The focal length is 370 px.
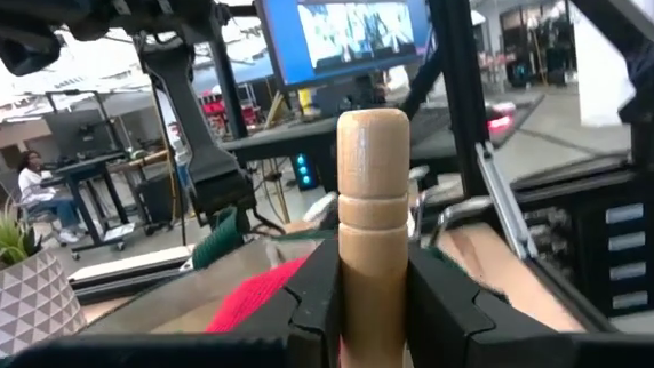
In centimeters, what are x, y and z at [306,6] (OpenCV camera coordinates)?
(-4.6, -41.4, 87.1)

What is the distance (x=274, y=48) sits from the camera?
31.80 inches

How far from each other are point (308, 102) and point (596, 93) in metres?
3.510

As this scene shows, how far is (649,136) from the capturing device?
0.460 m

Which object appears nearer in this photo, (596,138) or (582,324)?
(582,324)

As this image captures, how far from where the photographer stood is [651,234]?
18.07 inches

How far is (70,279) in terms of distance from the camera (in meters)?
0.653

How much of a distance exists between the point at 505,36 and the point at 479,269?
536.2 cm

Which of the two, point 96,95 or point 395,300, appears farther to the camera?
point 96,95

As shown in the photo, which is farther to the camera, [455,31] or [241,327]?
[455,31]

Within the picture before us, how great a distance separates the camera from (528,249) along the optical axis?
389 millimetres

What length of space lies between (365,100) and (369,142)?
96.2cm

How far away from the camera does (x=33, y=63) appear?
0.942ft

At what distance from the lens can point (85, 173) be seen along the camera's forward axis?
3956mm

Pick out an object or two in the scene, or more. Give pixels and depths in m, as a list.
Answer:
- upright wooden tool handle (373, 190): 0.084 m

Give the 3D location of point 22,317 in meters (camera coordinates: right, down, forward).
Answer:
(-0.332, 0.146, 0.406)

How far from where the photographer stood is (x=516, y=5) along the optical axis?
4685 mm

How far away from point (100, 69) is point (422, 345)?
5605 mm
